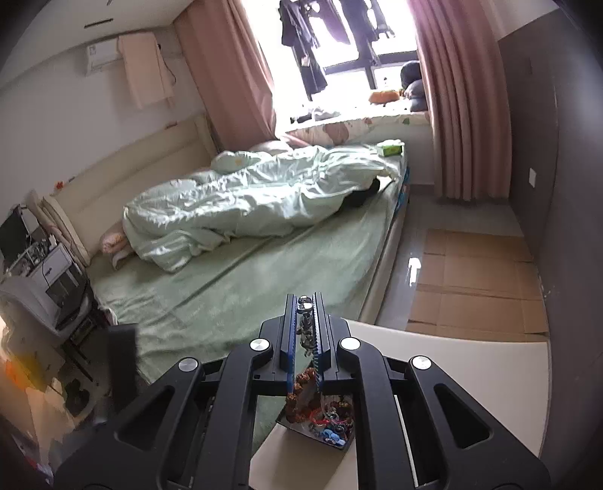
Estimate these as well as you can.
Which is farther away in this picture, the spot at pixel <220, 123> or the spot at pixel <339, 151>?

The spot at pixel <220, 123>

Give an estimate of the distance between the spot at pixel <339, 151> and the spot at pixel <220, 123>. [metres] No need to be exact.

1.6 m

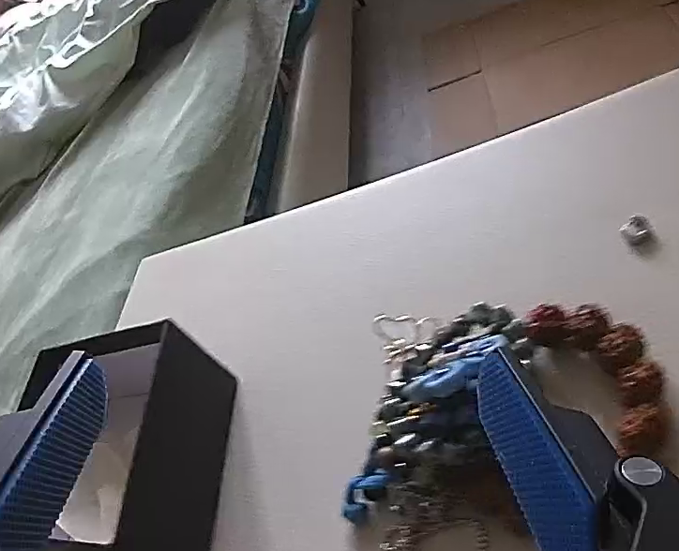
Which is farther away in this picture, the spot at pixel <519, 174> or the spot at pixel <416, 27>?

The spot at pixel <416, 27>

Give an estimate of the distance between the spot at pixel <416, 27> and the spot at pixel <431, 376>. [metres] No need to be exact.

1.4 m

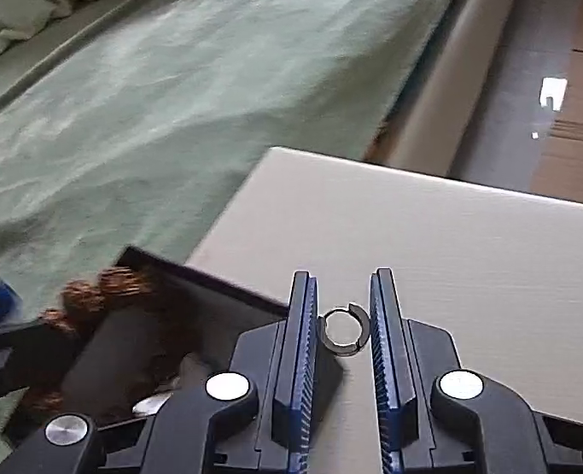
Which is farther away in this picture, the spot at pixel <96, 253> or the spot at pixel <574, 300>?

The spot at pixel <96, 253>

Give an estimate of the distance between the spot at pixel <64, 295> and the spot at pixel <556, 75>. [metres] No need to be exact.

1.0 m

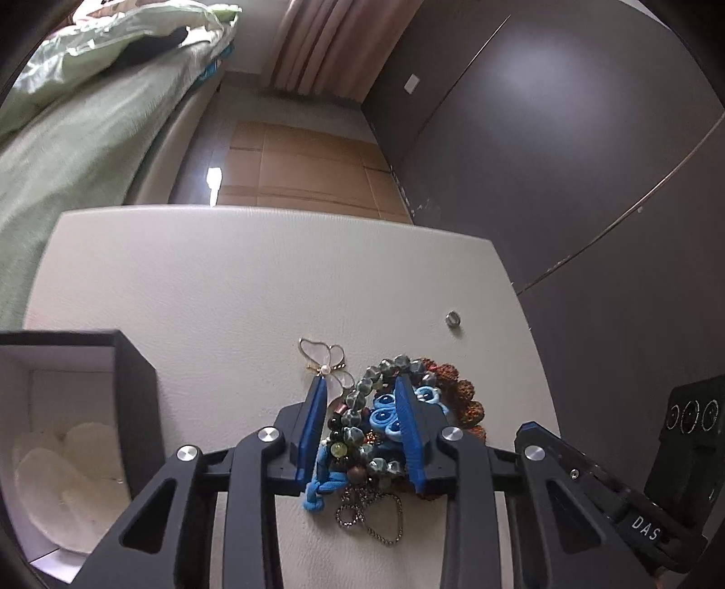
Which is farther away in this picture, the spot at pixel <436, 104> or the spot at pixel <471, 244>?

The spot at pixel <436, 104>

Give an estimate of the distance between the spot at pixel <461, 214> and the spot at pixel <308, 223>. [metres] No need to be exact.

0.7 m

